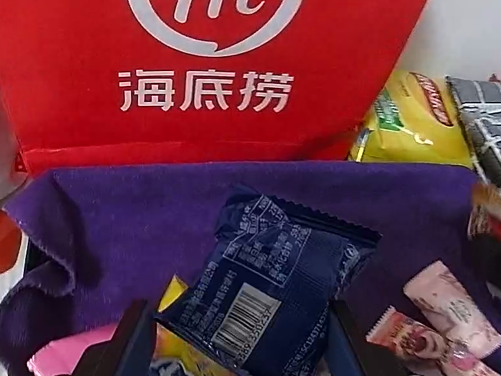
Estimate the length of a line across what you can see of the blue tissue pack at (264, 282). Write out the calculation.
True span ≈ 5.4 cm
Opposite edges: (227, 367), (300, 205)
Apparent span = sqrt((300 - 227)^2 + (367 - 205)^2) = 178 px
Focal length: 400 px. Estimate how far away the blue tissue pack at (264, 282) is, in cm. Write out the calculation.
Distance from the camera = focal length * true span / apparent span = 400 * 5.4 / 178 = 12.1 cm
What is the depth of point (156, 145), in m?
0.23
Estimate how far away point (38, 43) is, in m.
0.16
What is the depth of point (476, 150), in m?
0.31
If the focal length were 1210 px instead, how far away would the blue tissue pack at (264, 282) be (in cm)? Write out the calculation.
Distance from the camera = focal length * true span / apparent span = 1210 * 5.4 / 178 = 36.7 cm
